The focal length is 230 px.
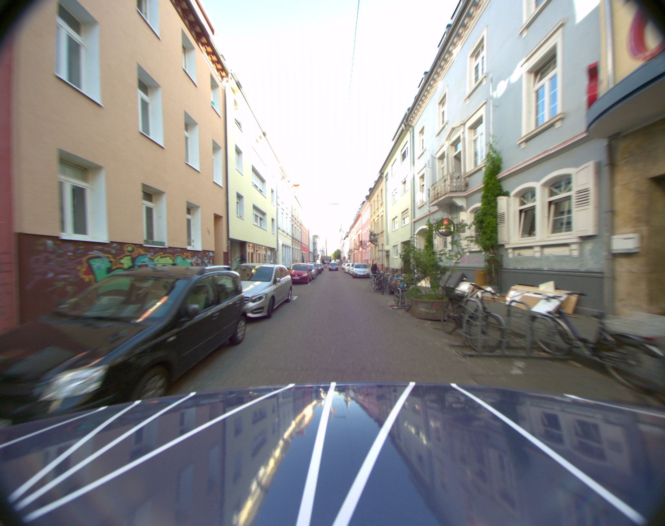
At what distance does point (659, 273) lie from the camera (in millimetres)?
4518

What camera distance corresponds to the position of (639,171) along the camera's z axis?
464cm

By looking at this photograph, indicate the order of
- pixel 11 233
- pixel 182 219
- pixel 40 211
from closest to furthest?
pixel 11 233 → pixel 40 211 → pixel 182 219

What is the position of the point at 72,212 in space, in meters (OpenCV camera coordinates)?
(-6.22, -1.27, 5.57)

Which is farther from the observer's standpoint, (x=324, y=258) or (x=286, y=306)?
(x=324, y=258)

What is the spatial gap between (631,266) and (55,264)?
459 inches

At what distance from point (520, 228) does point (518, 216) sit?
0.42 metres

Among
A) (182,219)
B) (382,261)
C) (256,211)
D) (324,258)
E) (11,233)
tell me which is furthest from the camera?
(324,258)

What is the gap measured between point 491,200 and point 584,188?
305cm

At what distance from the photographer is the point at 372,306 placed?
8.92 m

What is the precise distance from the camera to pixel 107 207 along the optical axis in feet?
18.7

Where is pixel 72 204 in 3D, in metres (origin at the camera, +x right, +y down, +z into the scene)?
(-6.24, -1.45, 5.58)

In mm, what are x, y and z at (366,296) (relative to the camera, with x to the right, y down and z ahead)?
(1576, 1474, 11338)

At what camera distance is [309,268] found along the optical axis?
1880 cm

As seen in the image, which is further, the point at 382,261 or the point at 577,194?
the point at 382,261

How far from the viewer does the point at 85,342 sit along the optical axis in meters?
2.35

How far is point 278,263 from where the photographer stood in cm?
2520

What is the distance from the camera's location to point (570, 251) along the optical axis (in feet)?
20.0

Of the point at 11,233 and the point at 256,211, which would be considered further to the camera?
the point at 256,211

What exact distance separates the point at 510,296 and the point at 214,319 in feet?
28.9

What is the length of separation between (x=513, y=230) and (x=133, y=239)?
1180 cm

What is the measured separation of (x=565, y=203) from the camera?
6.47m

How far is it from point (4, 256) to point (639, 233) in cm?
1182
